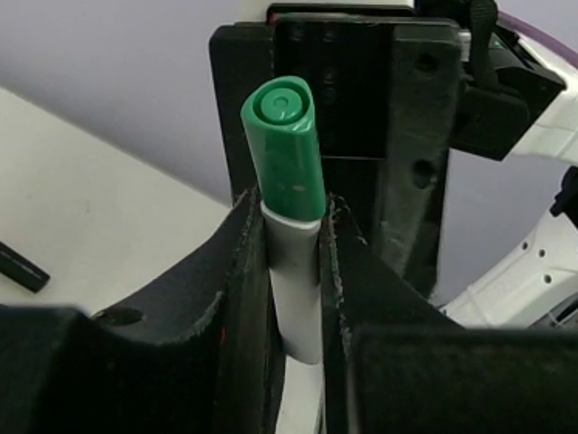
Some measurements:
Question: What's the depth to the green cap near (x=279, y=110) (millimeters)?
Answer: About 110 millimeters from the camera.

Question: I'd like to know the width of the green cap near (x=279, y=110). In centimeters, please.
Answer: Best guess: 1.3 centimeters.

